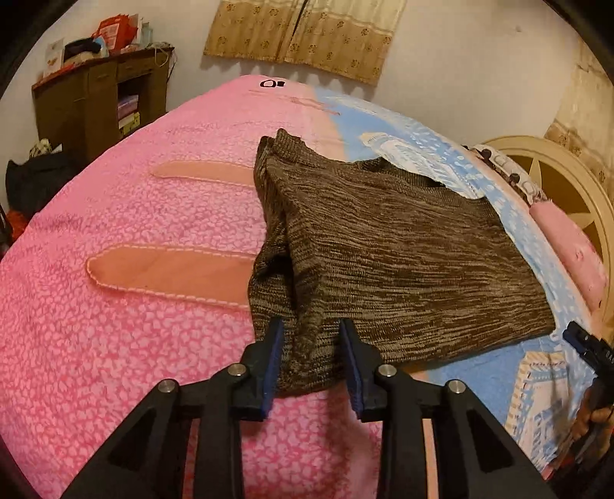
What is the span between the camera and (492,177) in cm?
82.7

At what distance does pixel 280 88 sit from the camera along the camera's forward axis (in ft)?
2.319

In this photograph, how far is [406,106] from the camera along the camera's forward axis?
1.739 m

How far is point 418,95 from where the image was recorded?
5.340ft

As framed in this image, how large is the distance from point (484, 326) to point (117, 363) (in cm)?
26.9

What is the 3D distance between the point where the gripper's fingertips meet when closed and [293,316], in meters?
0.011

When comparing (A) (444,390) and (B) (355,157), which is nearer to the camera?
(A) (444,390)

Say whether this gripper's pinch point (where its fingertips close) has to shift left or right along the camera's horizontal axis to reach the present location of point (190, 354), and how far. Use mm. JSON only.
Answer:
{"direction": "left", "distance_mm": 61}

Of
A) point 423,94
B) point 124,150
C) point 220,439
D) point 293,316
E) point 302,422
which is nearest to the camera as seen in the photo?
point 220,439

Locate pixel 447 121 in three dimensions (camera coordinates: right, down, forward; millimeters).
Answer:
(1406, -1462, 1767)

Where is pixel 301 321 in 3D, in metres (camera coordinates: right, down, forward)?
(-0.005, 0.031, 0.129)

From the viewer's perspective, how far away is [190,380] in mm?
95

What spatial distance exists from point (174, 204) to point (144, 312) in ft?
0.318

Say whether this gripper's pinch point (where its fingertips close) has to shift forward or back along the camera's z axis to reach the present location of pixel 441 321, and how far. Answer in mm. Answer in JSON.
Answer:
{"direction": "forward", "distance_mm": 27}

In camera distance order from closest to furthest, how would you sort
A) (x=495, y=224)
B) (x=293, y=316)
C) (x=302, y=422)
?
(x=302, y=422), (x=293, y=316), (x=495, y=224)

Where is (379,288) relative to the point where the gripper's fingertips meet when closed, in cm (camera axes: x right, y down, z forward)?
(5.0, -1.8, 3.1)

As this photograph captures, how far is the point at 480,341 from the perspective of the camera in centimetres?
15.4

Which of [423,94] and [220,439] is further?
[423,94]

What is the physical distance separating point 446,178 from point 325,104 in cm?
45.2

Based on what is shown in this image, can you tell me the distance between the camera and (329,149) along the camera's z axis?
0.330m

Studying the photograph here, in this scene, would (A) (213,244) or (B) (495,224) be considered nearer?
(A) (213,244)

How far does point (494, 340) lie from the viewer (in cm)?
15.9

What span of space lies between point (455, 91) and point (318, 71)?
4.428 feet

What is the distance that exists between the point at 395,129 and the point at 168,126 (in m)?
0.689

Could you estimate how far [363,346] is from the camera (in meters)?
0.096

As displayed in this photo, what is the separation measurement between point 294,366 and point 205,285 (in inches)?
2.75

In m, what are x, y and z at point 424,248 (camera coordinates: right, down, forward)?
(0.108, -0.016, 0.204)
